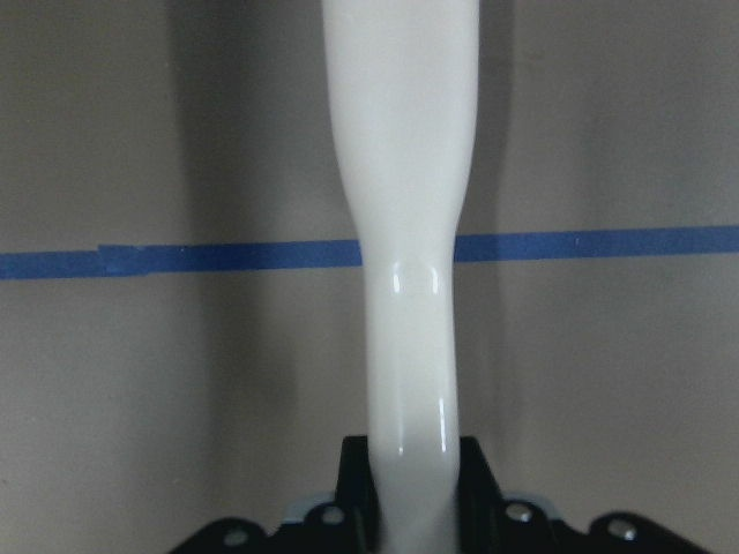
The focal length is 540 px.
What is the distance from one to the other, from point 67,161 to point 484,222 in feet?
0.488

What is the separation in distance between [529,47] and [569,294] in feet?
0.291

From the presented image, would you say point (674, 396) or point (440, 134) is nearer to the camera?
point (440, 134)

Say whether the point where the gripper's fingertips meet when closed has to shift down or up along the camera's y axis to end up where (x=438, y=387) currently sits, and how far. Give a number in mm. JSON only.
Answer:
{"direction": "up", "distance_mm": 30}

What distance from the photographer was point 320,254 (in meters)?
0.194

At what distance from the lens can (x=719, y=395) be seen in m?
0.208

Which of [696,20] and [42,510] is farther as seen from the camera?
[42,510]

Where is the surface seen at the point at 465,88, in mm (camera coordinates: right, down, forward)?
(24, -48, 134)

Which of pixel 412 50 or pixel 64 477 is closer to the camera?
pixel 412 50

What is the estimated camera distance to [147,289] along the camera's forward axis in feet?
0.646

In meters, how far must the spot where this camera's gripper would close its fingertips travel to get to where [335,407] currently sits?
0.054

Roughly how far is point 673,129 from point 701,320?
72mm

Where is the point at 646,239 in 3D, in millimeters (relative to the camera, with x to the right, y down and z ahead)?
(101, -14, 196)

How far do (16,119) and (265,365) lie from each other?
0.122 meters

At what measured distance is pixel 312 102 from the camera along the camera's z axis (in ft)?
0.601

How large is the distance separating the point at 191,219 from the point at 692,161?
18.0 cm

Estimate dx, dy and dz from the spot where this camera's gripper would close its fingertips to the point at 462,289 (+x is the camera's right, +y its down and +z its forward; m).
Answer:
(0.022, -0.054, 0.038)

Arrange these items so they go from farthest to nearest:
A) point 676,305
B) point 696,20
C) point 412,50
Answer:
1. point 676,305
2. point 696,20
3. point 412,50

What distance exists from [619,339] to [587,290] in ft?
0.078

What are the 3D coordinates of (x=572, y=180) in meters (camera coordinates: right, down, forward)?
(0.072, -0.035, 0.191)

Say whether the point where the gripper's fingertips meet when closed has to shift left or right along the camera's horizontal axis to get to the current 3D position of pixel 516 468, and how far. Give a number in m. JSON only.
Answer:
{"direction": "right", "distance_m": 0.046}

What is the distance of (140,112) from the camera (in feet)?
0.605

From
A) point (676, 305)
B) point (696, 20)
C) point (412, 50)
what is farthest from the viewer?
point (676, 305)

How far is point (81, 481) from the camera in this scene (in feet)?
0.697

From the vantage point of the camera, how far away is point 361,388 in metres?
0.205

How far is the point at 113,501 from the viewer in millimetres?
214

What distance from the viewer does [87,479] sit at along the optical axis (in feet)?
0.696
